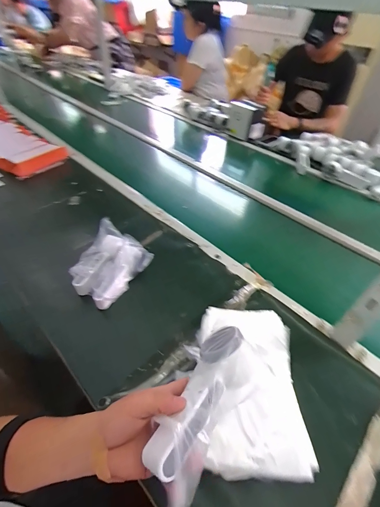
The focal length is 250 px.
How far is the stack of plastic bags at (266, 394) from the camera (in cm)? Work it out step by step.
Endpoints: (251, 310), (262, 478)
True size ≈ 28.2 cm
Size in the image = √((262 − 251)² + (478 − 310)²) = 168 px
Depth = focal length × true size ÷ size in the image = 250 × 28.2 ÷ 168 = 42.0 cm
